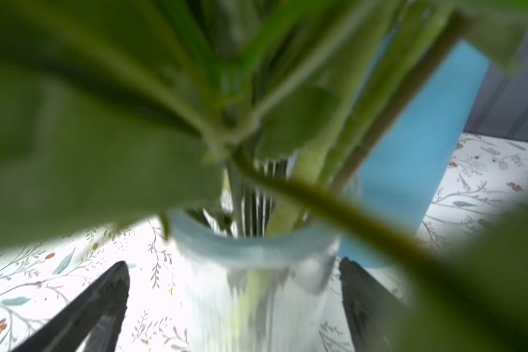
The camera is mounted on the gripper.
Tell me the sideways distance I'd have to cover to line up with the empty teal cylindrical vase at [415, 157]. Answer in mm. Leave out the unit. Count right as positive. +136
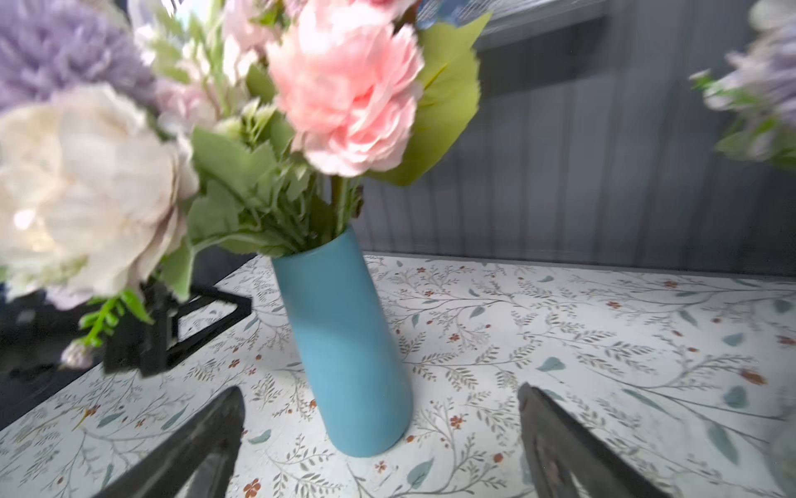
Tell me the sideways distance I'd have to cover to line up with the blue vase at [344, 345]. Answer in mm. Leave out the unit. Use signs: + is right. -31
